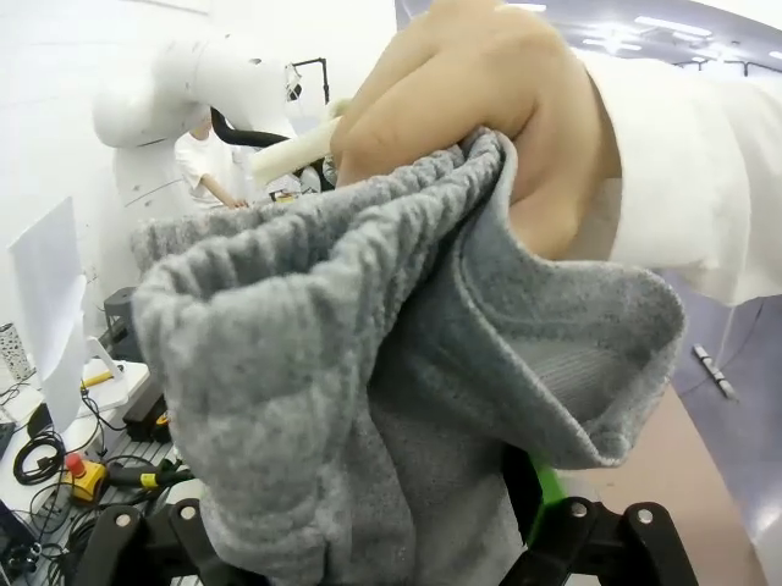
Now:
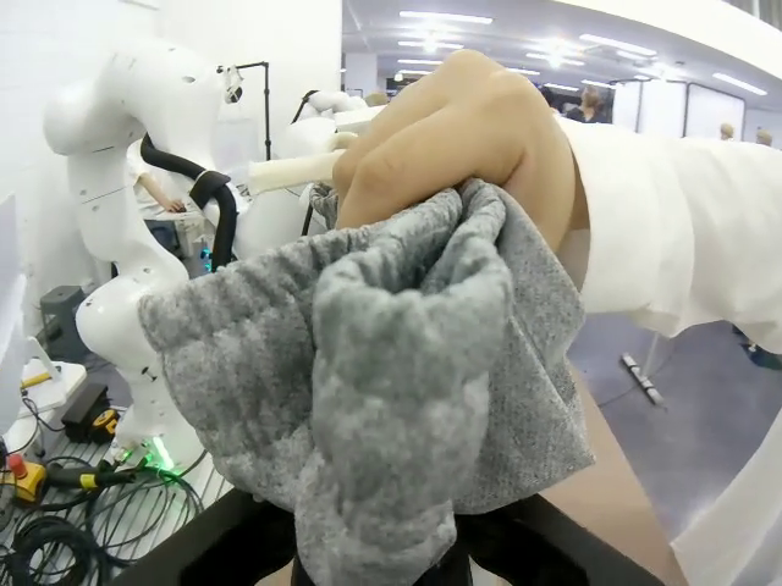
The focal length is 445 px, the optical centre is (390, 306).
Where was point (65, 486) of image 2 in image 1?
[125, 485]
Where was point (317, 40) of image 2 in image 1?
[371, 35]
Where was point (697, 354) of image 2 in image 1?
[768, 344]
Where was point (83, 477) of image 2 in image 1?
[144, 477]
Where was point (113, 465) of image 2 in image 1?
[175, 464]
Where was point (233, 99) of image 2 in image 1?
[293, 96]
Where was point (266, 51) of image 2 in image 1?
[322, 49]
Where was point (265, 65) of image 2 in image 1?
[322, 61]
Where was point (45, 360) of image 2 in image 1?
[107, 360]
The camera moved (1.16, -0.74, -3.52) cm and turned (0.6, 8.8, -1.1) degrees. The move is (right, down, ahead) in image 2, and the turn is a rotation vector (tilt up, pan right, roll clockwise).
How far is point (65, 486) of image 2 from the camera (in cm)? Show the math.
In image 1: (125, 485)
Lens distortion: too large to triangulate
Estimated depth ~ 64.6 cm
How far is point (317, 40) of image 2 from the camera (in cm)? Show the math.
In image 1: (371, 35)
Lens distortion: too large to triangulate
Estimated depth ~ 358.5 cm
